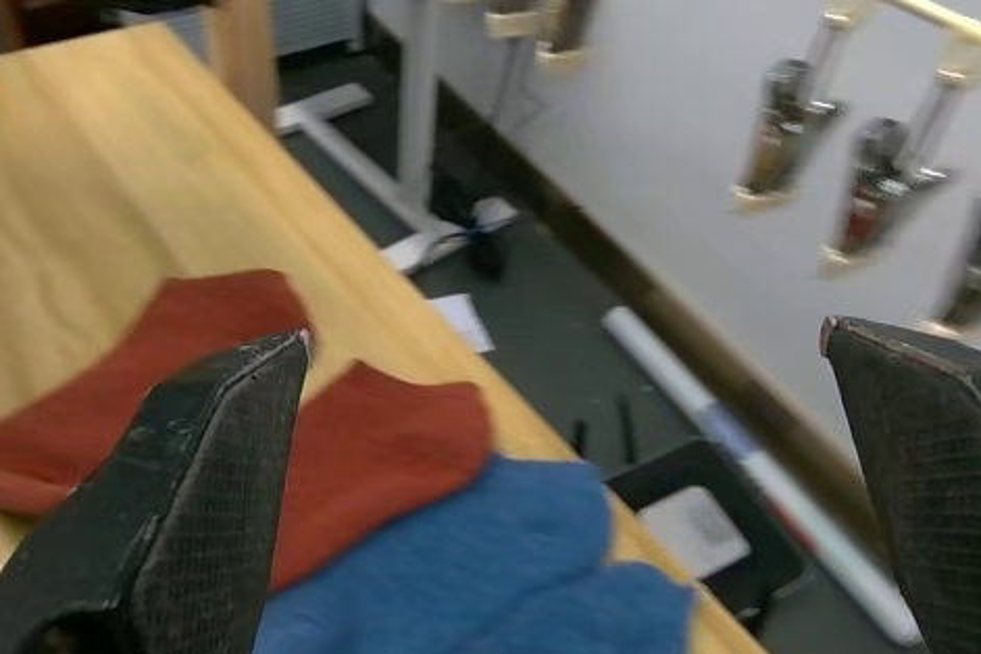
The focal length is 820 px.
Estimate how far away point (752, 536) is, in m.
1.055
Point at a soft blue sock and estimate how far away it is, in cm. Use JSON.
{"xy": [446, 569], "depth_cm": 34.3}
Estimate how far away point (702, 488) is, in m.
1.097
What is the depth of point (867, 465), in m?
0.096
